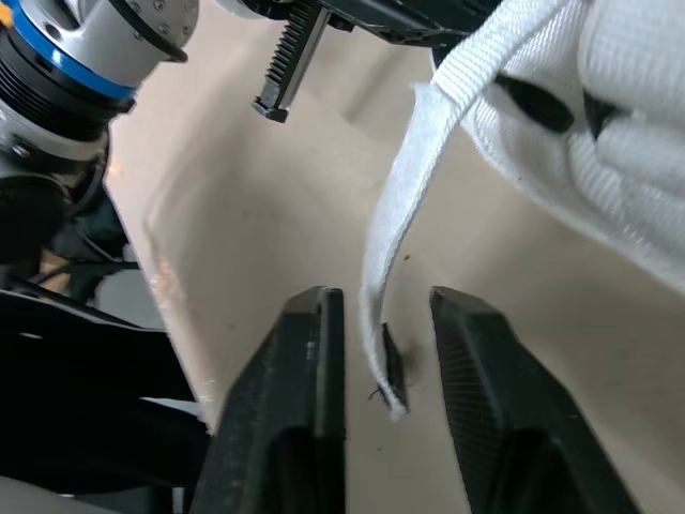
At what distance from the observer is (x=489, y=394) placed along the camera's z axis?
0.063 meters

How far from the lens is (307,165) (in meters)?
0.216

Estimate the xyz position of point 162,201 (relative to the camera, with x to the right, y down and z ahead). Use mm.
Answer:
(-133, -40, 307)

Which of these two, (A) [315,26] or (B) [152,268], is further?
(B) [152,268]

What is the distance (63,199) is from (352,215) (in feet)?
0.563

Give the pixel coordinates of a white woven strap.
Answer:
(398, 237)

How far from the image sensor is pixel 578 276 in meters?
0.119

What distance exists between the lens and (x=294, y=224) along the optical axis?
20.8cm

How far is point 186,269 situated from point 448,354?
21.2 cm

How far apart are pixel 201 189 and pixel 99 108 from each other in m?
0.080

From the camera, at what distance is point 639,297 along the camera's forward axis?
0.107 metres

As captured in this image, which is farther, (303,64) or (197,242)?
(197,242)

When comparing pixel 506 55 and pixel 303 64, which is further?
pixel 303 64

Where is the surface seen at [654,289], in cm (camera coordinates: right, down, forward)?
(8.0, 0.8, 10.5)

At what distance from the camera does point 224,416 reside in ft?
0.209

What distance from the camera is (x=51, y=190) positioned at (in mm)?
225

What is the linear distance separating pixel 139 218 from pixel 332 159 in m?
0.195

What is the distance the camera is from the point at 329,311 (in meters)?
0.080
